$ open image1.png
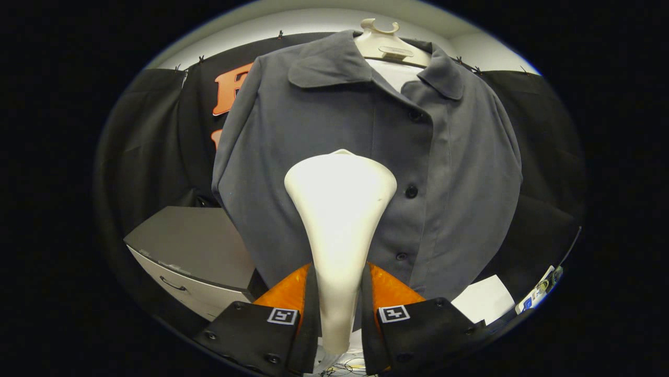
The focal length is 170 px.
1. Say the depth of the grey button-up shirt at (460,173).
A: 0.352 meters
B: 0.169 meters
B
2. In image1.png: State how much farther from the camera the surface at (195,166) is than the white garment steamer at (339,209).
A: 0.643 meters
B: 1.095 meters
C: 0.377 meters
A
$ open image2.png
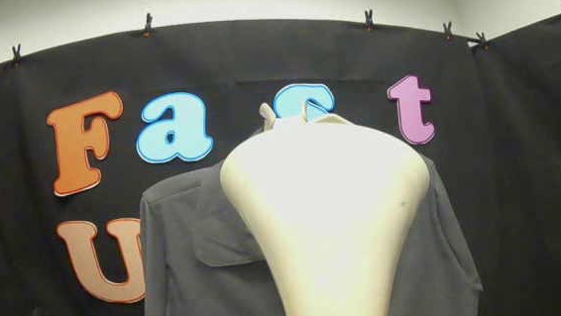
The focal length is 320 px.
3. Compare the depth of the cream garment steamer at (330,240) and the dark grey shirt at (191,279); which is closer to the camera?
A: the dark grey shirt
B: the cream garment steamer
B
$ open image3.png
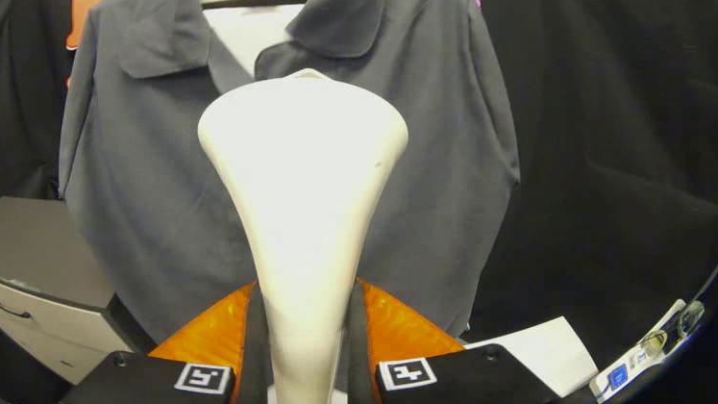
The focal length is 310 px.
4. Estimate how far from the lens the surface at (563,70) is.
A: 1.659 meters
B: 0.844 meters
B
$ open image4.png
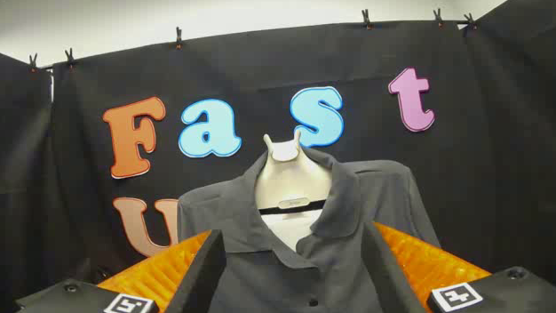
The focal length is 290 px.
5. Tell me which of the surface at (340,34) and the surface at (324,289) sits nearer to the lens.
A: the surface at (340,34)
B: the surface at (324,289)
B
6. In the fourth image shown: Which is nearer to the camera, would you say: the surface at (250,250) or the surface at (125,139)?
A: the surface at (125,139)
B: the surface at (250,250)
B
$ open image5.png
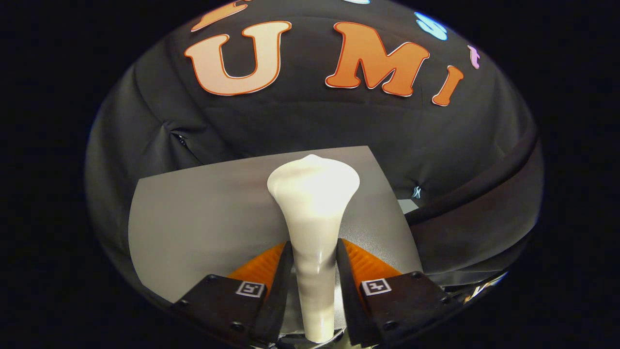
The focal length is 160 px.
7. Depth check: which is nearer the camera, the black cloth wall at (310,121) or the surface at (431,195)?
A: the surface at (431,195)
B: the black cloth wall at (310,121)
B
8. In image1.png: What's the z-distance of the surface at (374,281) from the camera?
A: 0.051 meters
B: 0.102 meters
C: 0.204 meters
B
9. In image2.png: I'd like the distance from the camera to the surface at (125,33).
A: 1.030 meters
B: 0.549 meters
A
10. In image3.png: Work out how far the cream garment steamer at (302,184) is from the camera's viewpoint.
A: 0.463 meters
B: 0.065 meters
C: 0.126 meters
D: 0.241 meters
C
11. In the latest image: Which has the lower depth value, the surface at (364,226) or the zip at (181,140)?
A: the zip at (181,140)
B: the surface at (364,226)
B
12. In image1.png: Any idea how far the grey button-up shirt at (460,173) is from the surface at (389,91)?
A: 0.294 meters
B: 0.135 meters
B
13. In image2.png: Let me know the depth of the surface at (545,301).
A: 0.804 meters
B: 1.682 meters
A
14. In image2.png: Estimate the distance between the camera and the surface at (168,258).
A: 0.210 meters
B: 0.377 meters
B
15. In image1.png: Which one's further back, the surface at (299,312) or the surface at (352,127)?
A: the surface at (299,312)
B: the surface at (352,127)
B
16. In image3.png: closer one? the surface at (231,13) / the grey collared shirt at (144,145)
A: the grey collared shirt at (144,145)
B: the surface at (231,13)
B
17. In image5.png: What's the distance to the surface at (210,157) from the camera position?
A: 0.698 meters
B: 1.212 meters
A
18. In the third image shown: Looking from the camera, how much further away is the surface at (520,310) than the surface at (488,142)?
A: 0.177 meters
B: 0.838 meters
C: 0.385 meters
B
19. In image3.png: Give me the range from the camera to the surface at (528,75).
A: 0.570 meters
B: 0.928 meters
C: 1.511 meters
B
